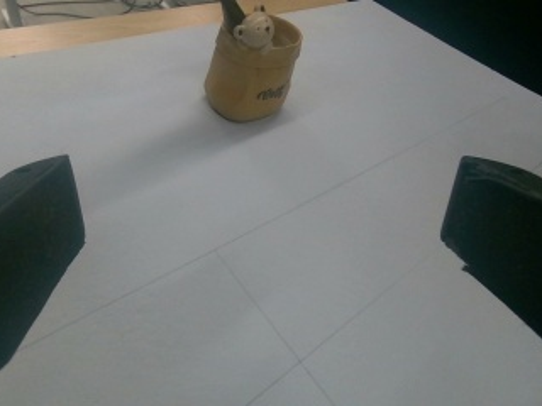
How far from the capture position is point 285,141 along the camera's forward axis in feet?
1.183

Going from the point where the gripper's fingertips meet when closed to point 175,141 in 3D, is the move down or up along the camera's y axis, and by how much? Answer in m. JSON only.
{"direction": "up", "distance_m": 0.051}

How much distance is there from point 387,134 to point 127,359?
0.334 m

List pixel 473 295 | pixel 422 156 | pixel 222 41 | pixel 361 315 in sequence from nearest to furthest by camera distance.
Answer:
1. pixel 361 315
2. pixel 473 295
3. pixel 222 41
4. pixel 422 156

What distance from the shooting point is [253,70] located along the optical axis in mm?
320

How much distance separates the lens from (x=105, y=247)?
24.0 centimetres

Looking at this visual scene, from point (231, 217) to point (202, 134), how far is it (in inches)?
3.90

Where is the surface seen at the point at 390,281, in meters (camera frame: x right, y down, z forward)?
(0.088, 0.058, 0.280)

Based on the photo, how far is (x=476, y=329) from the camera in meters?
0.271

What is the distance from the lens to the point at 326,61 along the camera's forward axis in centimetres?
48.8

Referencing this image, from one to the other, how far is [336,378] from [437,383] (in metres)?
0.067

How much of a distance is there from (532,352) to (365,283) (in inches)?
4.80

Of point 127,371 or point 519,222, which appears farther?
point 127,371

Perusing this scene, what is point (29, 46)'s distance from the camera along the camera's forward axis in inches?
15.72

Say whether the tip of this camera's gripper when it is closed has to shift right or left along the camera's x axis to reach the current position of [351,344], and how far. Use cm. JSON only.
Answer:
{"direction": "right", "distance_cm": 5.6}

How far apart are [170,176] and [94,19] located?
32.1 centimetres

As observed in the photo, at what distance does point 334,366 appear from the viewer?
228mm

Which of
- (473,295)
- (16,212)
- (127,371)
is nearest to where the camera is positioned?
(16,212)

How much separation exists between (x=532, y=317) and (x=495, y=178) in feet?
0.089

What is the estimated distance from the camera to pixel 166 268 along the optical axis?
0.242 meters

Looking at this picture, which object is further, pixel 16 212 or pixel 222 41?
pixel 222 41

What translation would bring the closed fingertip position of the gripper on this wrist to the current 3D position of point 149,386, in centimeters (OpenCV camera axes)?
(-6.1, 10.4, 8.6)

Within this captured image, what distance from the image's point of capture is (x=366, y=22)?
606mm

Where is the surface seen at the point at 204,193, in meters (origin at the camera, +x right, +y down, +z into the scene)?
(-0.054, -0.007, 0.293)

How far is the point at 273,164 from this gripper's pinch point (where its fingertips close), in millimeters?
228

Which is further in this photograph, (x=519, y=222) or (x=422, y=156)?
(x=422, y=156)

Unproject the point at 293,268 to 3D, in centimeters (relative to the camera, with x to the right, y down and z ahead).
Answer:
(1.6, 4.7, 26.7)
